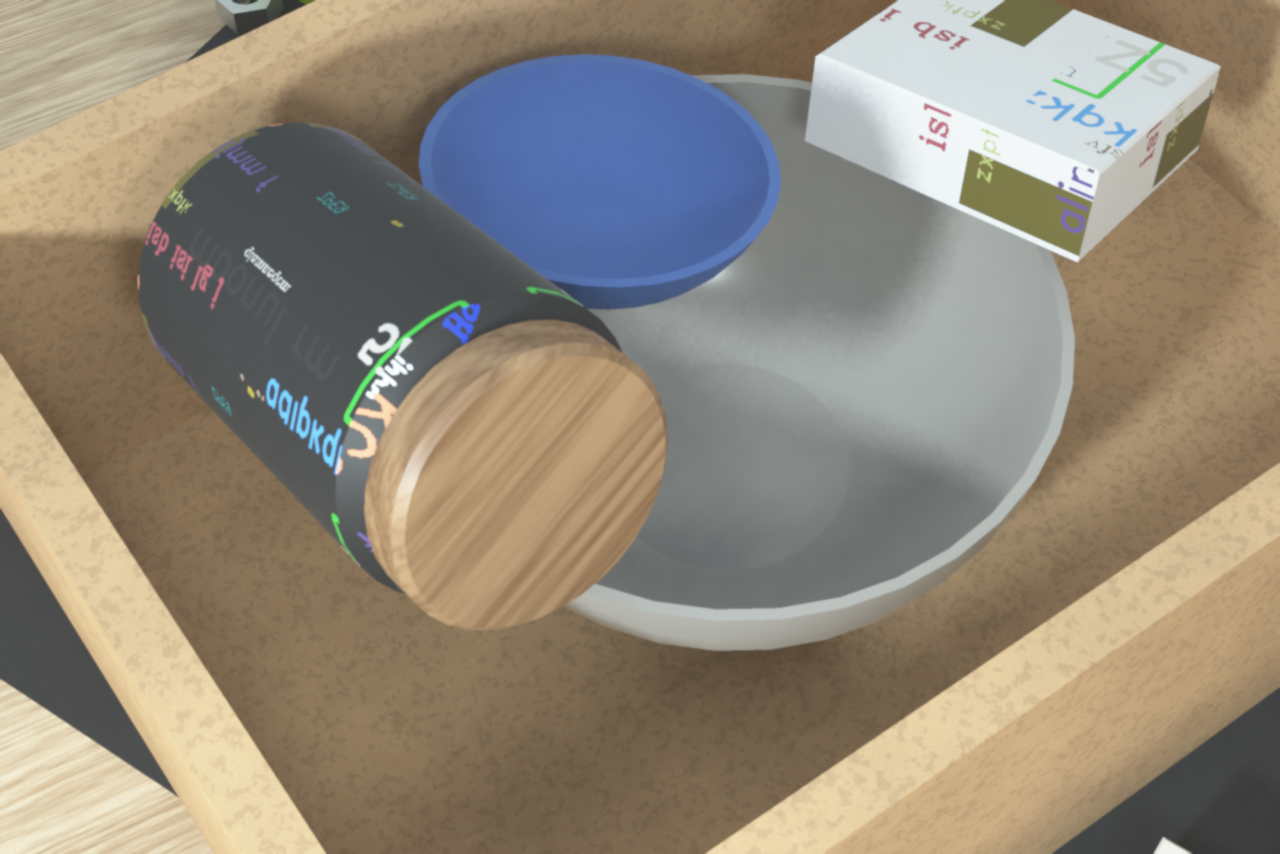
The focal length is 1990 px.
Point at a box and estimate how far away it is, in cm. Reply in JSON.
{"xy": [1013, 112], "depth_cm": 50.5}
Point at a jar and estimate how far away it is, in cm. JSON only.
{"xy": [403, 375], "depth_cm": 39.6}
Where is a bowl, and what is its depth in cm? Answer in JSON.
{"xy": [605, 174], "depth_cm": 55.3}
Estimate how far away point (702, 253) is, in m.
0.529
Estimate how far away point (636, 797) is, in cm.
51.7
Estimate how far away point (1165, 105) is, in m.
0.511
